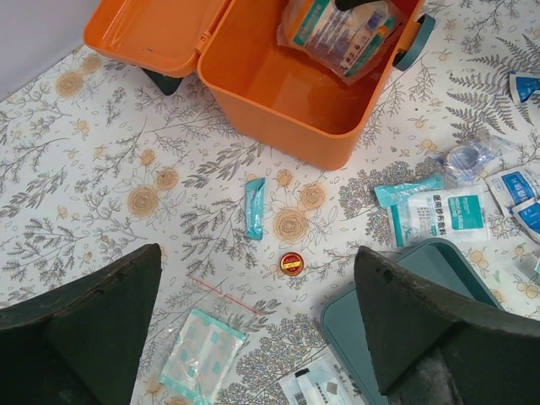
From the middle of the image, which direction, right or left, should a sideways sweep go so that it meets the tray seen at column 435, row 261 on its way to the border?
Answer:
right
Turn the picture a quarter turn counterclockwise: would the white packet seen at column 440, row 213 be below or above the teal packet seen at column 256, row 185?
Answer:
above
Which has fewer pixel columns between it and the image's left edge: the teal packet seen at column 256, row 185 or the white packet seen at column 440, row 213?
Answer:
the teal packet
